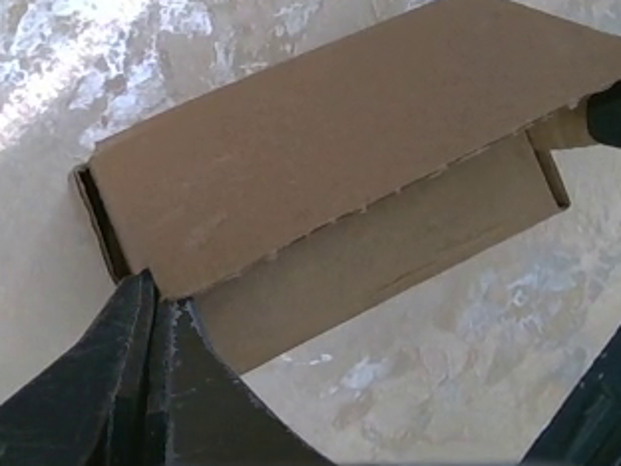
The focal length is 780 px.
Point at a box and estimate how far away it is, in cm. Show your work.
Location: (317, 186)
Edges: (151, 268), (615, 36)
Size in the image = sqrt((615 - 151)**2 + (268 - 36)**2) = 519 px
True size ~ 11.0 cm
Distance = focal length * true size / size in the image = 780 * 11.0 / 519 = 16.5 cm
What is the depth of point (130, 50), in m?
0.283
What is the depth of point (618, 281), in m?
0.314
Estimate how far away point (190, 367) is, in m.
0.099
